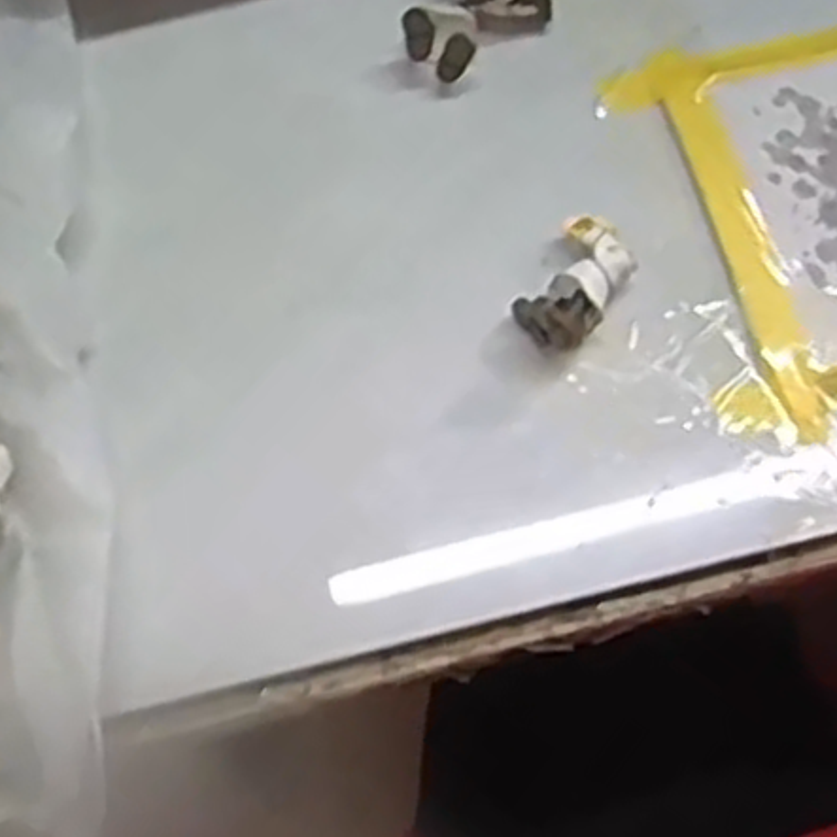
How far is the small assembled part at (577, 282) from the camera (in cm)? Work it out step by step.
Opposite edges: (613, 227), (535, 344)
Actual span ~ 4.3 cm
Span in pixels = sqrt((613 - 535)**2 + (344 - 227)**2) = 141 px
Focal length ~ 1330 px
Distance = focal length * actual span / span in pixels = 1330 * 4.3 / 141 = 40.6 cm
